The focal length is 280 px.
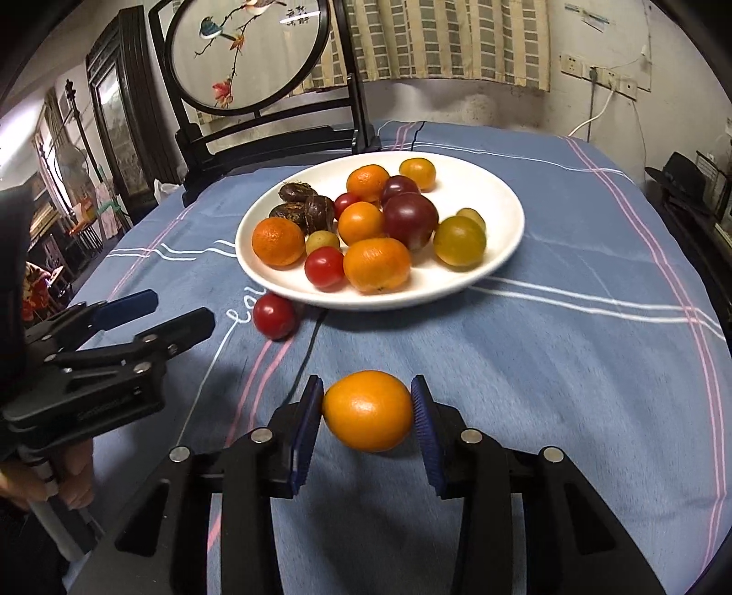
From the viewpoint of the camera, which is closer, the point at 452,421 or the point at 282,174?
the point at 452,421

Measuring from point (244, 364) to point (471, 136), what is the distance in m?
0.517

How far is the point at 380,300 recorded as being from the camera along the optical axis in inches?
5.99

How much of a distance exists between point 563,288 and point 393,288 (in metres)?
0.135

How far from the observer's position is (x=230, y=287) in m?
0.232

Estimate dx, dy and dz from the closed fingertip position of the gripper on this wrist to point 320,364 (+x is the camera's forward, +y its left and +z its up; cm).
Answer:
(4.2, 3.0, 0.4)

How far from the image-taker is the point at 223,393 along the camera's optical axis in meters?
0.165

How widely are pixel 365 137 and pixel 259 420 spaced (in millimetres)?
384

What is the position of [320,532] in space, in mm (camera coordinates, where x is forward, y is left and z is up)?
(105, 23, -107)

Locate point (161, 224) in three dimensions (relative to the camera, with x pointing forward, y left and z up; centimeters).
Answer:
(38.7, 36.7, 15.5)

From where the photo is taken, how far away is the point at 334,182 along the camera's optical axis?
31.3 cm

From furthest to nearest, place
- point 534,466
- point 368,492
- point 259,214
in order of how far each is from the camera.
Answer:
point 259,214
point 368,492
point 534,466

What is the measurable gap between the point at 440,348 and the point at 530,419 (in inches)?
2.72

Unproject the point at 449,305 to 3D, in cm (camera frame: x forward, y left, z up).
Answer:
(18.5, -5.6, 0.4)

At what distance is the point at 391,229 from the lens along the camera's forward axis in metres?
0.187

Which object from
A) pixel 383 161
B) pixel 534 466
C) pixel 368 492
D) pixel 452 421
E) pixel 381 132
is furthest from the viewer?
pixel 381 132

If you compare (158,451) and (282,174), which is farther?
(282,174)

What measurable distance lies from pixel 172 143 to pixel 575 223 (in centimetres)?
182.9

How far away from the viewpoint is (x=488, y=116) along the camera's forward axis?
2.533 ft

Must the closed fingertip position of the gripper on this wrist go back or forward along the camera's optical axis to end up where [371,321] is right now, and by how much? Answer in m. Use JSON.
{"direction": "forward", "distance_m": 0.058}

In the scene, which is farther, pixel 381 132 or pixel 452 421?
pixel 381 132

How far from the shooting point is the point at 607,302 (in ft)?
0.531

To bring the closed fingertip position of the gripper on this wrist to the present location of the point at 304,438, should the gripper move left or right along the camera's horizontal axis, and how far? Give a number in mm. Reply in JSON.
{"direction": "left", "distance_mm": 21}

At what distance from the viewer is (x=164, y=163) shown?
1095mm

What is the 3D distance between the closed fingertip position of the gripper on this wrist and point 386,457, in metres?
0.038

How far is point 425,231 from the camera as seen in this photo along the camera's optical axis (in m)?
0.182

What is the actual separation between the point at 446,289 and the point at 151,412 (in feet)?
0.514
